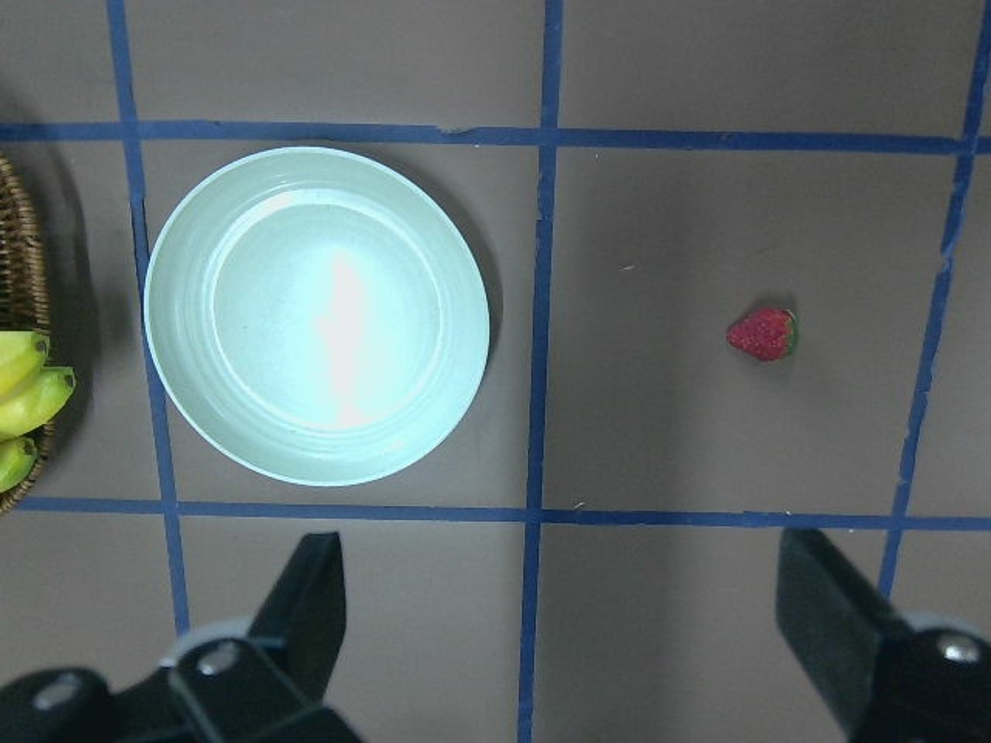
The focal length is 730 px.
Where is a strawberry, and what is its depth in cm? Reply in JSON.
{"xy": [765, 333], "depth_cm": 41.3}
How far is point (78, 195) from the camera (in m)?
0.420
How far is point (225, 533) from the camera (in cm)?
47.7
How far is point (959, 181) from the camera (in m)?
0.415
